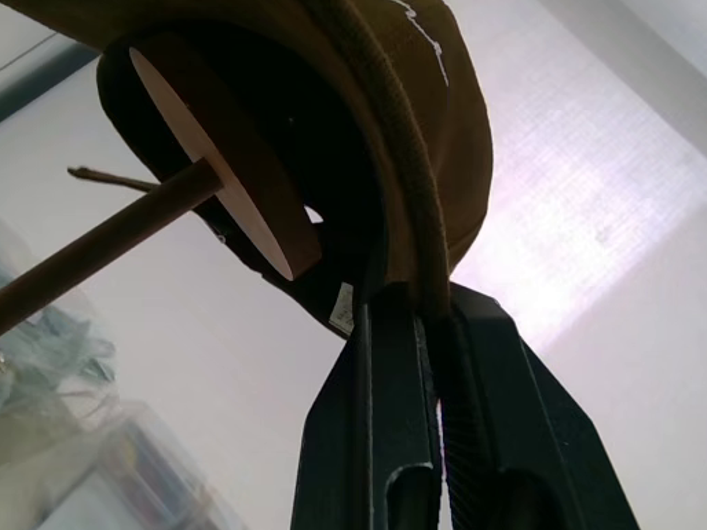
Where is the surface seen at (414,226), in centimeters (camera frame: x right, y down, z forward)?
(0.9, -0.6, 7.8)

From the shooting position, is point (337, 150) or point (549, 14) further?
point (549, 14)

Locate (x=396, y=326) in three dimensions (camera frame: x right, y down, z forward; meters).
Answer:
(0.006, 0.009, 0.077)

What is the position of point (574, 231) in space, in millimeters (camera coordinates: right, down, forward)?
(234, -35, 584)

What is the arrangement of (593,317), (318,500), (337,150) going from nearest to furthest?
(318,500)
(337,150)
(593,317)

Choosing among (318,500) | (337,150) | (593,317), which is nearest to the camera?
(318,500)

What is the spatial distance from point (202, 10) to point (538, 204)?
53.7cm

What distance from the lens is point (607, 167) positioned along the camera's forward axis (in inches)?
23.40

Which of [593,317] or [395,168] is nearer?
[395,168]

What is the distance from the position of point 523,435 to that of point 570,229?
1.856 ft

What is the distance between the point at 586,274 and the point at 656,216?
0.099 meters

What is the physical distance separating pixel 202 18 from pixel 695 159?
626mm

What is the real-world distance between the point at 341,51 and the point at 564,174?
0.579 metres

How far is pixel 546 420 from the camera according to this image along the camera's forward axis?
6.5 centimetres

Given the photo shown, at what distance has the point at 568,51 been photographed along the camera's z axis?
24.49 inches

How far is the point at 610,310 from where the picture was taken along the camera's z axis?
569 mm

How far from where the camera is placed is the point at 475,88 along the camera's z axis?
13.3cm

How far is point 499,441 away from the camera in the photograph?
0.205 feet

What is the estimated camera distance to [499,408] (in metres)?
0.065

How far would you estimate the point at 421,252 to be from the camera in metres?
0.080

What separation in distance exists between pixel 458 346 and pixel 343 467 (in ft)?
0.075

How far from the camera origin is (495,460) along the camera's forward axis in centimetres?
6.1

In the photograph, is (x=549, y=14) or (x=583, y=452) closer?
(x=583, y=452)
